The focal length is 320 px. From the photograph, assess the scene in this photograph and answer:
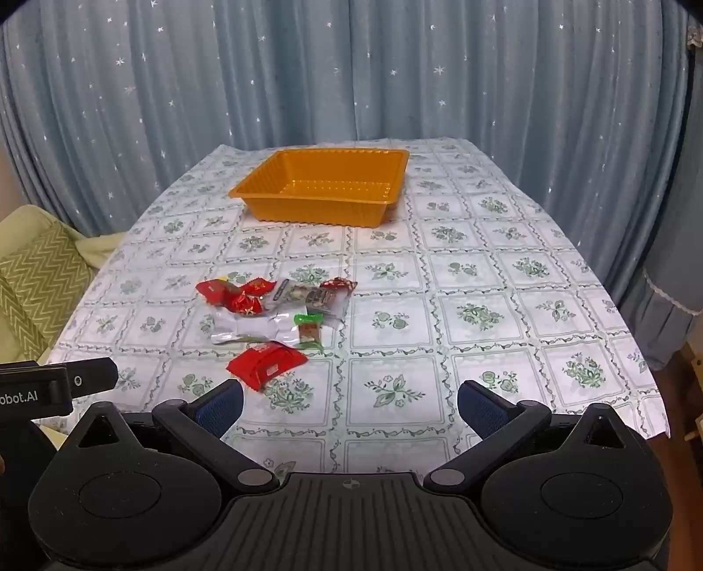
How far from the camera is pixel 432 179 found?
0.620 m

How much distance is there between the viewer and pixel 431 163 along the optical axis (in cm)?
69.4

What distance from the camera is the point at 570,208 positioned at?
41.86 inches

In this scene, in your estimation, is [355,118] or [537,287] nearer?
[537,287]

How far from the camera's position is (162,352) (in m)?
0.345

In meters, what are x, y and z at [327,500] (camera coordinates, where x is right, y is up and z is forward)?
(-0.004, -0.035, 0.051)

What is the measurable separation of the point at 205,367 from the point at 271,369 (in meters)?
0.083

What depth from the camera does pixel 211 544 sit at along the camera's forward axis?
0.037m

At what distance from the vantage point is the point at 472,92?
0.780 m

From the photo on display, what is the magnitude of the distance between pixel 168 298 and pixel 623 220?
153.0 cm

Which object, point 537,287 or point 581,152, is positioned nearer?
point 537,287

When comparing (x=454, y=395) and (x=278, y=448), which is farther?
(x=454, y=395)

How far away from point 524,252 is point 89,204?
1.532 meters

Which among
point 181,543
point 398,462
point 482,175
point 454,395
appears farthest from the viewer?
point 482,175

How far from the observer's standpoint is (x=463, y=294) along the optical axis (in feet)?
1.242

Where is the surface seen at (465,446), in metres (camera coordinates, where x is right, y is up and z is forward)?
(0.095, -0.117, 0.242)

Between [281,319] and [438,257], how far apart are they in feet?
0.750

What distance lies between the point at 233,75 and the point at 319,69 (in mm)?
271

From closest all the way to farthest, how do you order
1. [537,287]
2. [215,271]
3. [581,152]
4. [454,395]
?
[454,395]
[537,287]
[215,271]
[581,152]

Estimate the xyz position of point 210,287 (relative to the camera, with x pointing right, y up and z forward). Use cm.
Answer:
(-16.2, 1.9, 35.9)

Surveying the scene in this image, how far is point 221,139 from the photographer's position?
0.901 metres

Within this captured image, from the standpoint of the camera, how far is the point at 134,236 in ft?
1.869

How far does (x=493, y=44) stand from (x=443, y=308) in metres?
0.918
